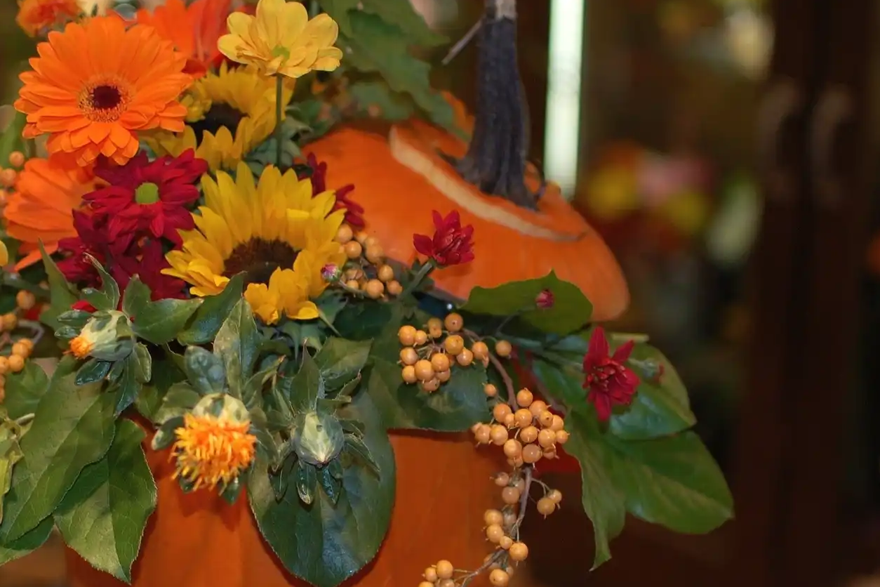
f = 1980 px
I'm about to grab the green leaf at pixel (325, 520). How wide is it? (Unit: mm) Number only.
83

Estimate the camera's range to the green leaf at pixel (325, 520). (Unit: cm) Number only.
104

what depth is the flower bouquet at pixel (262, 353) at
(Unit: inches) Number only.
42

